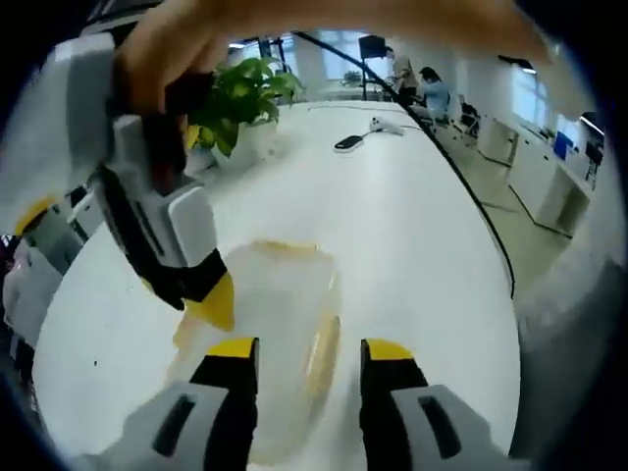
the spot at 439,345 depth estimate (centimetres): 16
camera-to-spot at 240,349 distance (centimetres): 8
est. distance the spot at 439,345 to the spot at 190,327 (centimetres): 28
the spot at 307,155 depth (centimetres): 51
the spot at 152,340 distance from viewpoint (centimetres): 20
the spot at 468,246 to the spot at 240,349 dist (centimetres): 31
